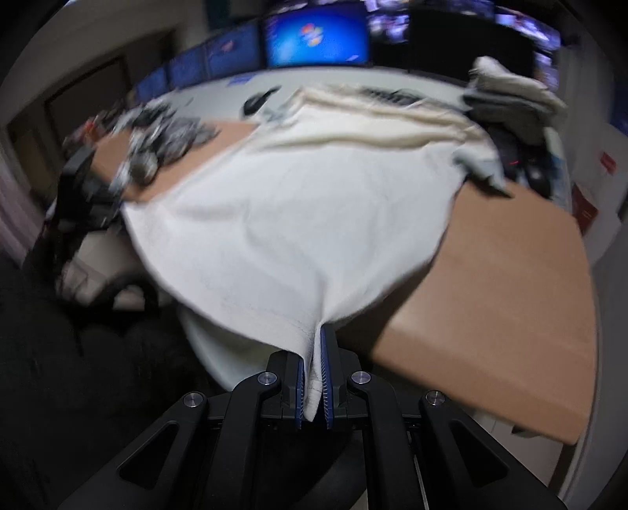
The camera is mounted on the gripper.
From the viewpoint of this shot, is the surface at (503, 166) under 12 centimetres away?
No

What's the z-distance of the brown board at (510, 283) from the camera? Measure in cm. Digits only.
19.4

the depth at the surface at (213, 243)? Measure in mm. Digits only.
252

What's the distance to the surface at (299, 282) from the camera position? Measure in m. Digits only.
0.212

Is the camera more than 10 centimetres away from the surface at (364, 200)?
Yes

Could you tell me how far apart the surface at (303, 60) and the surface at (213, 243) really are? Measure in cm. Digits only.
94.4

